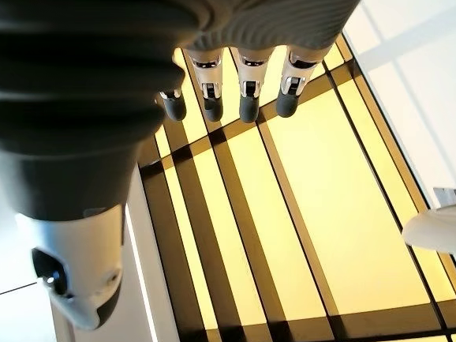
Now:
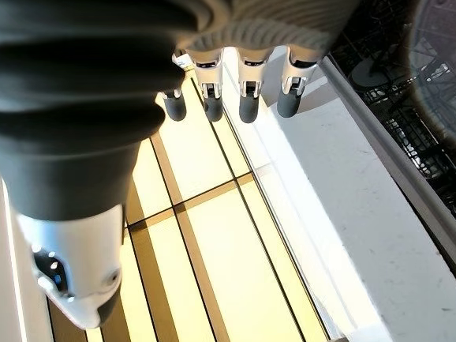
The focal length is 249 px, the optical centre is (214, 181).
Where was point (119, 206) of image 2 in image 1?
on the gripper
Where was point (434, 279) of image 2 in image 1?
out of view
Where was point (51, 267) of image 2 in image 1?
on the gripper
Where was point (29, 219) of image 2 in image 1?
on the gripper
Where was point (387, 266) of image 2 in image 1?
out of view
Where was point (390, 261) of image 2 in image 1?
out of view
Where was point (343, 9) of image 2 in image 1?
on the gripper
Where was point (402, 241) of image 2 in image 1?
out of view
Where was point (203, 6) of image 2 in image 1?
on the gripper
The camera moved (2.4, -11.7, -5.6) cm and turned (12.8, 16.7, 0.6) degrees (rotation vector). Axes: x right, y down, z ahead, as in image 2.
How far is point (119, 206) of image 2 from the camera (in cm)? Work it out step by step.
Same point in image 1: it moves with the camera, so can't triangulate
Estimated depth ≈ 7.5 cm
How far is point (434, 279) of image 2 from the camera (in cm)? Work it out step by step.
Same point in image 1: out of view, so can't triangulate
Estimated depth ≈ 10.3 cm
